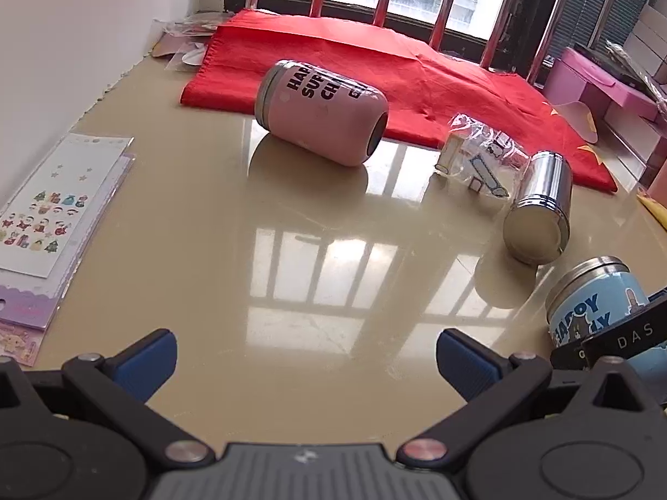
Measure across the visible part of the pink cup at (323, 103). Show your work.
Real span ≈ 7.7 cm
Edge pixels: (306, 150), (335, 73)
Span in pixels = √((335 - 306)² + (150 - 73)²) = 82 px
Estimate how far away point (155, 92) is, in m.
0.458
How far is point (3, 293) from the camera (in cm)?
21.6
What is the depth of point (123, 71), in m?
0.489
